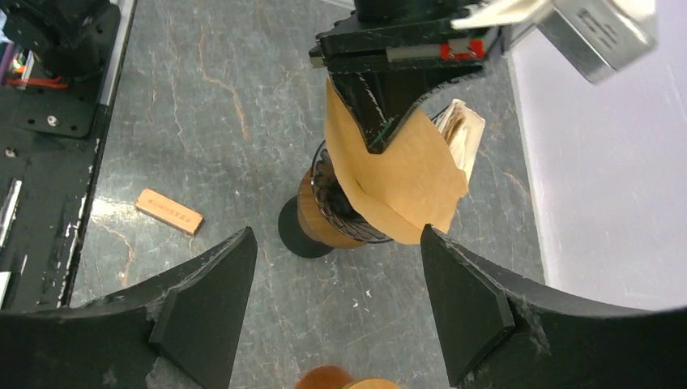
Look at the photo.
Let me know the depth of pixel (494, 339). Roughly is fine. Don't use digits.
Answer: Three inches.
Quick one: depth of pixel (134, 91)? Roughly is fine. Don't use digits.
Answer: Eighteen inches.
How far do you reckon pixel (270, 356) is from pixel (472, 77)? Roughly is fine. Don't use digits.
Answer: Fifteen inches.
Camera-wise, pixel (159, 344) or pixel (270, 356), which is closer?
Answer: Pixel (159, 344).
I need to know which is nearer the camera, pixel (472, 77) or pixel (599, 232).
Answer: Pixel (472, 77).
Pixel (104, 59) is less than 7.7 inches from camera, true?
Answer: No.
